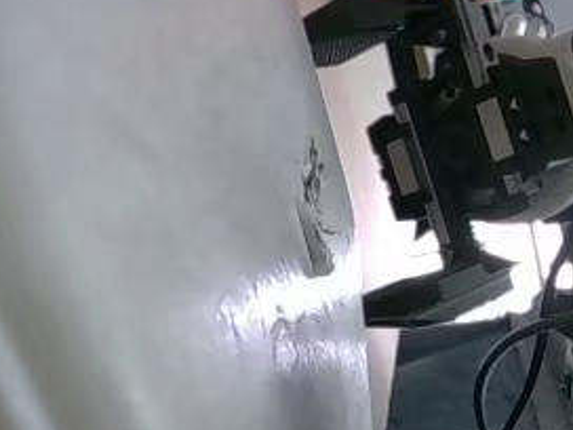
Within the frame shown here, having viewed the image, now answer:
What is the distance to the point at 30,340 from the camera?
0.064 m

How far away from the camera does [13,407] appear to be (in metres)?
0.060

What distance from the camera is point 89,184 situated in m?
0.079

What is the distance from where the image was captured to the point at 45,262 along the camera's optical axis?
6.8cm

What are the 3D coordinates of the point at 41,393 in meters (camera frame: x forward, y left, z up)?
(0.063, 0.019, -0.014)

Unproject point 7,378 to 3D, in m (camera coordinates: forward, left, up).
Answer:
(0.061, 0.021, -0.012)

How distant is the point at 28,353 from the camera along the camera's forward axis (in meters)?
0.063

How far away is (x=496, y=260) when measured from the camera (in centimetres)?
27.7

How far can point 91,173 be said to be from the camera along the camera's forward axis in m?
0.080

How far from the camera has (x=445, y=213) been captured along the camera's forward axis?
0.285m

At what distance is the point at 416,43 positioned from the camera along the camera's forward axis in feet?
0.919

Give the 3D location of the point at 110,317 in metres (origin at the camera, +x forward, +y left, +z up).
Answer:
(0.076, 0.016, -0.010)
